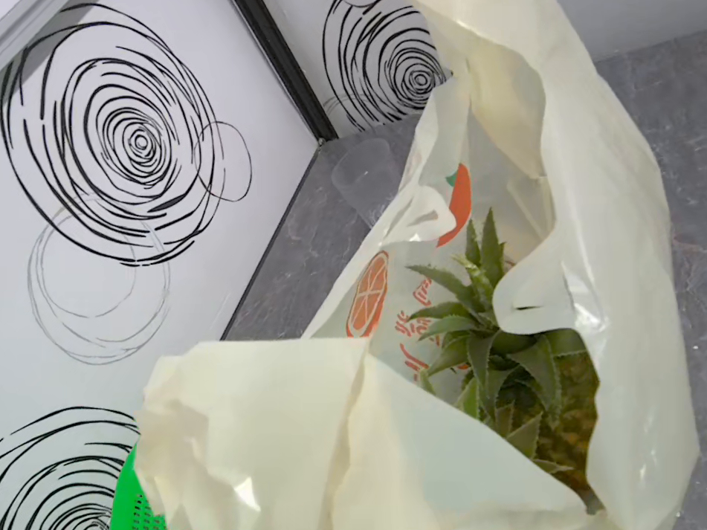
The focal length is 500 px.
Query: Is the point at [39, 508] or the point at [97, 229] the nearer one?
Result: Pretty sure it's the point at [39, 508].
Query: Is the point at [93, 198] or the point at [173, 78] the nearer one?
Result: Pretty sure it's the point at [93, 198].
Query: Compute the norm of the vector from the point at [97, 229] to the point at [39, 508].
Result: Around 13.2 in, point to point.
